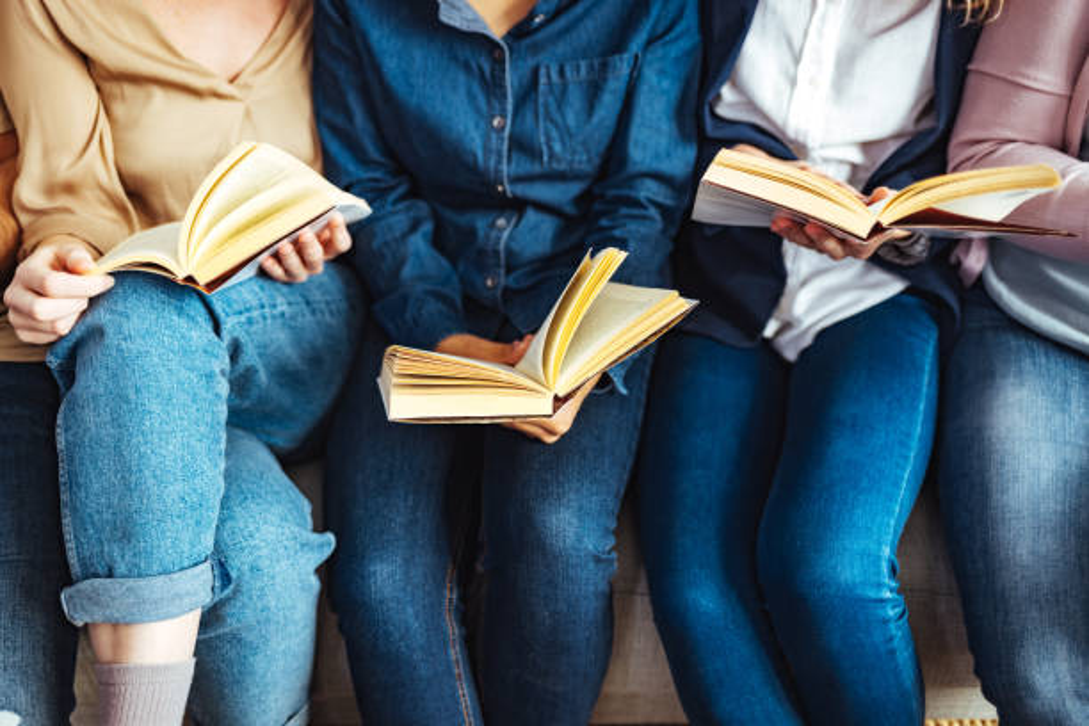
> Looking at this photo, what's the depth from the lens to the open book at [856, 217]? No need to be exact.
1.16 m.
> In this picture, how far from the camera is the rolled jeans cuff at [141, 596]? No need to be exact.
1.12 m.
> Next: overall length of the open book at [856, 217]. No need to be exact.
0.31 m.
